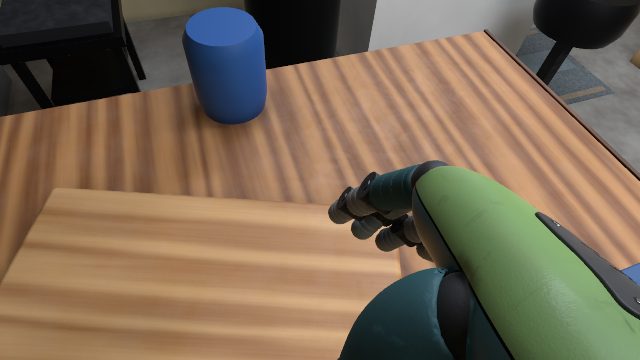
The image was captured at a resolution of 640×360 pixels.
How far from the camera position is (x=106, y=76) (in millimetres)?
1761

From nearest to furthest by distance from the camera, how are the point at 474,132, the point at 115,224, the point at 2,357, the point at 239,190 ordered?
the point at 2,357 < the point at 115,224 < the point at 239,190 < the point at 474,132

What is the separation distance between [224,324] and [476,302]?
437 millimetres

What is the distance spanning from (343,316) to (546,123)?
1.863ft

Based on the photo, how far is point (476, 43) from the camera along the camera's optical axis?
0.902m

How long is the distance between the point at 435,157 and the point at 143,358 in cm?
53.3

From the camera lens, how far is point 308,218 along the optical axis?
563mm

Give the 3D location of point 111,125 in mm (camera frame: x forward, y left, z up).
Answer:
(684, 372, 97)

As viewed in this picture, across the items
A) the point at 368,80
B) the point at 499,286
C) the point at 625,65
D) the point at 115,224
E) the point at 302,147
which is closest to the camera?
the point at 499,286

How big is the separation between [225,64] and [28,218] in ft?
1.212

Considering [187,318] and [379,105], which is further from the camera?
[379,105]

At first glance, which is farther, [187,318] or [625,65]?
[625,65]

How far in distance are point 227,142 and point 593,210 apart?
62.5 cm

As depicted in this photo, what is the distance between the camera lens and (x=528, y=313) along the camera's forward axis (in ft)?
0.244

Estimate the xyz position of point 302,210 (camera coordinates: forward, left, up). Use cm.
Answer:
(57.1, 2.6, -4.5)

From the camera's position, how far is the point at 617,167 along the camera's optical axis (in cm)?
69.1

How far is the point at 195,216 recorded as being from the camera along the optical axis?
1.820 ft

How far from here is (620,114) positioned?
7.004ft

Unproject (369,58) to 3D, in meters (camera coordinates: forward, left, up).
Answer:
(0.844, -0.109, 0.267)

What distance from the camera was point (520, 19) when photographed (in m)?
2.144

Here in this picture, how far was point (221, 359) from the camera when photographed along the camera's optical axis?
444mm

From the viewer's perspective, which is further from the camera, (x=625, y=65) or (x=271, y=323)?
(x=625, y=65)

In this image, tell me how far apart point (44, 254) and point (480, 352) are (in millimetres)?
588
